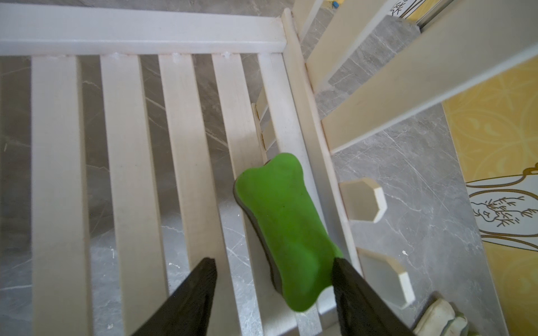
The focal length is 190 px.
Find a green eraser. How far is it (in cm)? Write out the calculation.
Position in the image: (271, 195)
Opposite edges: (262, 245), (320, 219)
Apparent span = √((320 - 262)² + (245 - 219)²) = 64 px
Actual span ≈ 3.3 cm
Distance = focal length · actual span / apparent span = 190 · 3.3 / 64 = 9.8 cm
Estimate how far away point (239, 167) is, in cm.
11.4
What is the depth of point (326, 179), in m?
0.11
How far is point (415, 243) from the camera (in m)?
0.30
